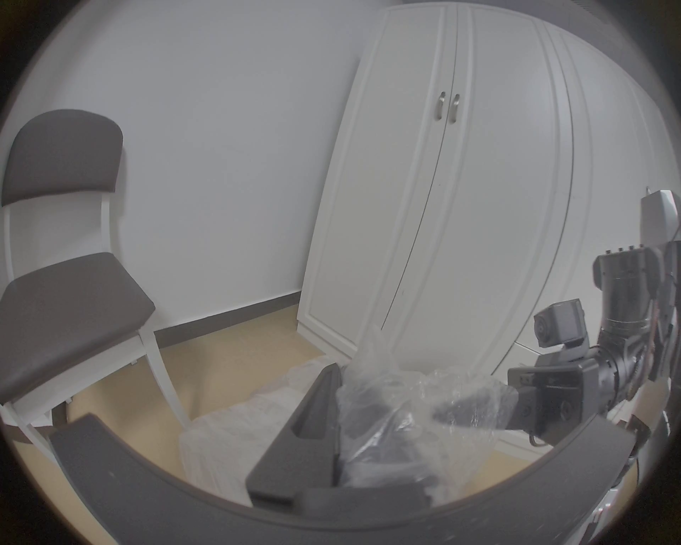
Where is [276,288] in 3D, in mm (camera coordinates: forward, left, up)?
(982, 356, -84)

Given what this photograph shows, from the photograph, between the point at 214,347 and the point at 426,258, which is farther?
the point at 214,347

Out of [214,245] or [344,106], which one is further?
[344,106]

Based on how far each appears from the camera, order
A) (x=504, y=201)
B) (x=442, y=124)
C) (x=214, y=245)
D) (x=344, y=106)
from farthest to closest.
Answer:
(x=344, y=106) → (x=214, y=245) → (x=442, y=124) → (x=504, y=201)

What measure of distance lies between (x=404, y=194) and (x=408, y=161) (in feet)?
0.349

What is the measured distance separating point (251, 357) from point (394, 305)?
60.5cm

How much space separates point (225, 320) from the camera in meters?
0.766

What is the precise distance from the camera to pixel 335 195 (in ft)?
2.174

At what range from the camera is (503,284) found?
15.66 inches

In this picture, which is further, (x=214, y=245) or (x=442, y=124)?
(x=214, y=245)

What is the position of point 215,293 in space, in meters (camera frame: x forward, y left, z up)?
(0.685, 0.532, -0.084)

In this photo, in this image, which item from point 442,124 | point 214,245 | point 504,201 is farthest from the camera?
point 214,245

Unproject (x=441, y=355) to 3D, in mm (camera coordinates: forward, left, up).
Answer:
(517, -324, -265)

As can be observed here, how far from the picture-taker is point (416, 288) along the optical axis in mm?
542

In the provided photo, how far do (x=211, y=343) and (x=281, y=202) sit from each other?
705 millimetres

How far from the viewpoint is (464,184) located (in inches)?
16.58

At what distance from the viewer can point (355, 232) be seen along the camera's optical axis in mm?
637

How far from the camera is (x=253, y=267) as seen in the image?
80.5 centimetres

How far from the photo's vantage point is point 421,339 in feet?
1.807

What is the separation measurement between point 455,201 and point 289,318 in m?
0.957

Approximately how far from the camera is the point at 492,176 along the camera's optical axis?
1.222ft

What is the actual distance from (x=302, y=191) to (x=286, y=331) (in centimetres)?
71.8

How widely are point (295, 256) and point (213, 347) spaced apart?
2.021 ft
